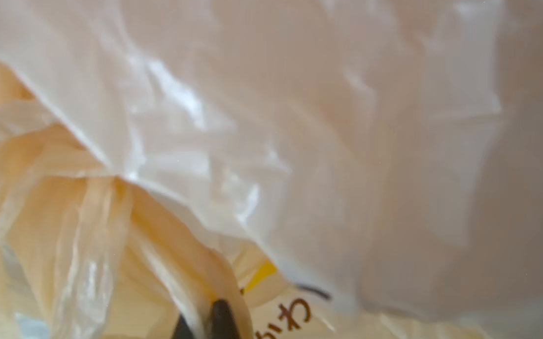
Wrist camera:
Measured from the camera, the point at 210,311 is 8.2 cm away.
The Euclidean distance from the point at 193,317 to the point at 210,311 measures 0.5 cm.
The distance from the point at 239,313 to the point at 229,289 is 0.6 cm.
